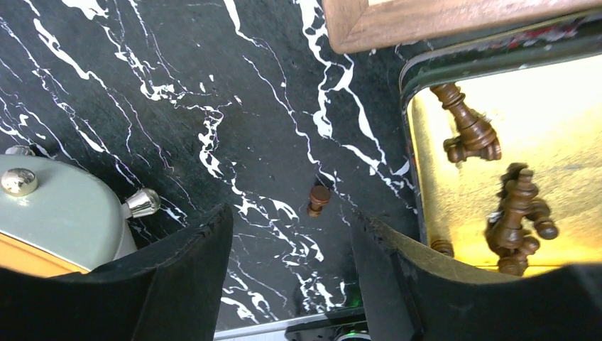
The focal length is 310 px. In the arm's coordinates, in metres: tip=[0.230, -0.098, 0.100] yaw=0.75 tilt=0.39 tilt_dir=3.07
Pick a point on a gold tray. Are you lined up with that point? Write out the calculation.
Gold tray: at (540, 102)
Going straight down, the gripper lands at: (324, 134)
Offset right in the picture ≈ 0.119 m
Offset up in the picture ≈ 0.038 m
Picture right, in the arm's axes = (cos(yaw), sin(yaw)) = (cos(0.75), sin(0.75)) = (0.732, 0.682)
Picture up, in the arm's axes = (-sin(yaw), cos(yaw)) = (-0.682, 0.732)
Move = offset right * picture right + offset up * picture up = 0.119 * (0.732, 0.682) + 0.038 * (-0.682, 0.732) = (0.061, 0.109) m
Target = tip + move = (0.230, -0.098) + (0.061, 0.109) = (0.291, 0.011) m
Distance to move = sqrt(0.061^2 + 0.109^2) = 0.125 m
Lined up (within 0.02 m)? 0.125 >= 0.02, so no
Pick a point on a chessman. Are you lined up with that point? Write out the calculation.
Chessman: at (510, 241)
Going straight down, the gripper lands at: (324, 134)
Offset right in the picture ≈ 0.132 m
Offset up in the picture ≈ -0.051 m
Picture right, in the arm's axes = (cos(yaw), sin(yaw)) = (cos(0.75), sin(0.75)) = (0.732, 0.682)
Picture up, in the arm's axes = (-sin(yaw), cos(yaw)) = (-0.682, 0.732)
Move = offset right * picture right + offset up * picture up = 0.132 * (0.732, 0.682) + (-0.051) * (-0.682, 0.732) = (0.131, 0.053) m
Target = tip + move = (0.230, -0.098) + (0.131, 0.053) = (0.361, -0.045) m
Distance to move = sqrt(0.131^2 + 0.053^2) = 0.141 m
Lined up (within 0.02 m)? 0.141 >= 0.02, so no
